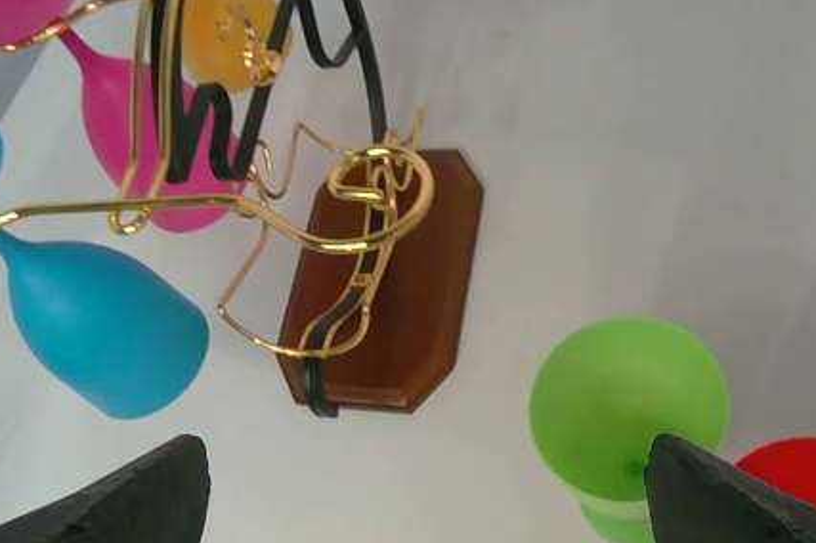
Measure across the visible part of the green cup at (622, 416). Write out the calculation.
Real size: about 8.6 cm
Opposite edges: (573, 494), (679, 328)
Size in pixels = sqrt((679 - 573)^2 + (494 - 328)^2) = 197 px
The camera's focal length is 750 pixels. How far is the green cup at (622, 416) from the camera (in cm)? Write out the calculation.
Distance from the camera = focal length * real size / size in pixels = 750 * 8.6 / 197 = 32.7 cm
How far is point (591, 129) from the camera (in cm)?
57.7
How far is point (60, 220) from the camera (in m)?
0.70
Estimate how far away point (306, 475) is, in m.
0.53
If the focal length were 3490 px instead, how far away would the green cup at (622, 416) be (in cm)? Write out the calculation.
Distance from the camera = focal length * real size / size in pixels = 3490 * 8.6 / 197 = 152.4 cm
